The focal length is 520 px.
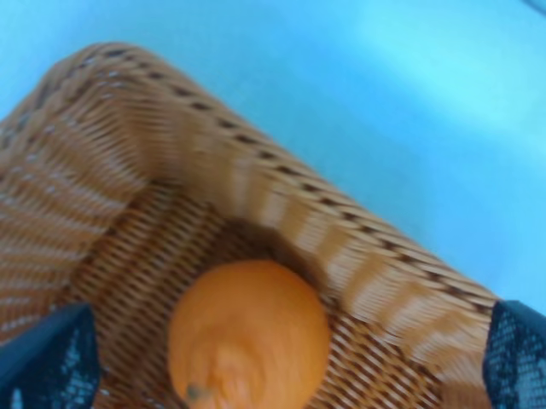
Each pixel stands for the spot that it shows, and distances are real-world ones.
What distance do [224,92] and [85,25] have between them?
95mm

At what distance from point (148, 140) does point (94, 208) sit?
2.01 inches

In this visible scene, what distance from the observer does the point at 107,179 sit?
269 mm

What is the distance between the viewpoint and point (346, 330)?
30.1 cm

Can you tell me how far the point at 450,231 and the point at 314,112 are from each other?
0.356ft

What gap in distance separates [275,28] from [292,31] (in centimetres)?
1.0

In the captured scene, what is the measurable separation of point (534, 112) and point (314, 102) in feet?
0.436

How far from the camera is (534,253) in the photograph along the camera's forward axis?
312 millimetres

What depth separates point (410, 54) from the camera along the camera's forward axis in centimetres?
32.1

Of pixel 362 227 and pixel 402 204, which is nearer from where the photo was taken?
pixel 362 227

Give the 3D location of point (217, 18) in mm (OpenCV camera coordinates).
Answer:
(-36, -116, 323)

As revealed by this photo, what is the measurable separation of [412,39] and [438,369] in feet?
0.642

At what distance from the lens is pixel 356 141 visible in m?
0.317

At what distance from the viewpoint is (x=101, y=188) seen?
27.1 cm

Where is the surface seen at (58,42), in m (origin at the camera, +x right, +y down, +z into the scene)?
(-0.133, -0.100, 0.322)

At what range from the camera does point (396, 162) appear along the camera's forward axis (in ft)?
1.037

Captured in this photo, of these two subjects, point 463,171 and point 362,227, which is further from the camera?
point 463,171

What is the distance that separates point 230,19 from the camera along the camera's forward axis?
12.73 inches

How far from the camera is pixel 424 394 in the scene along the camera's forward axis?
29.8 cm

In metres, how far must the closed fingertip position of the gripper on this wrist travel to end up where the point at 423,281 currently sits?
0.110

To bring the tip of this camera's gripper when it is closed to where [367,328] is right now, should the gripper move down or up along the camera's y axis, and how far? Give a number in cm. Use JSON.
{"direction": "down", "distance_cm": 4.1}

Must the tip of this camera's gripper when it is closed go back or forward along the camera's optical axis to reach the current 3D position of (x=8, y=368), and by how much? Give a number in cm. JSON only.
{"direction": "back", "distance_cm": 2.9}

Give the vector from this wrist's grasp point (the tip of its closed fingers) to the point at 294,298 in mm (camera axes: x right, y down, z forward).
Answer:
(7, 15, 131)

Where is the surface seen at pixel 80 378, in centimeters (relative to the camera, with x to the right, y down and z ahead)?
(-4.2, 3.8, 11.4)
